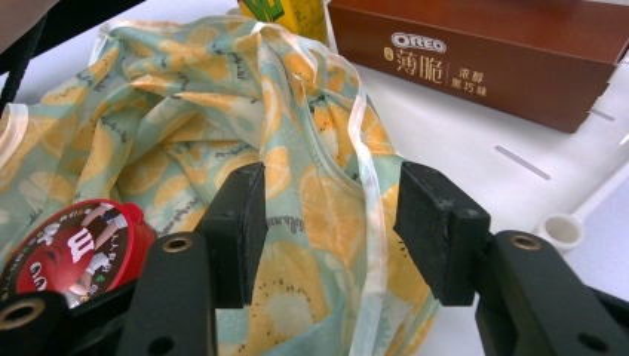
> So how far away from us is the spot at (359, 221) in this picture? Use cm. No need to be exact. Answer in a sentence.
The distance from the camera to the spot at (359, 221) comes out to 15 centimetres.
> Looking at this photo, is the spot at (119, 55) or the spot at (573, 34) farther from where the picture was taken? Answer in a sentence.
From the camera's viewpoint, the farther of the spot at (119, 55) and the spot at (573, 34) is the spot at (119, 55).
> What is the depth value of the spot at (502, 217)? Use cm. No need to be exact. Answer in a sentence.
Relative to the camera, the spot at (502, 217) sits at a depth of 18 centimetres.
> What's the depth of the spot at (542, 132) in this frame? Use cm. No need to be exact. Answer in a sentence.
The distance between the lens and the spot at (542, 132) is 21 centimetres.
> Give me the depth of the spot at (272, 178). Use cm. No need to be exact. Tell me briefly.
The depth at the spot at (272, 178) is 11 centimetres.
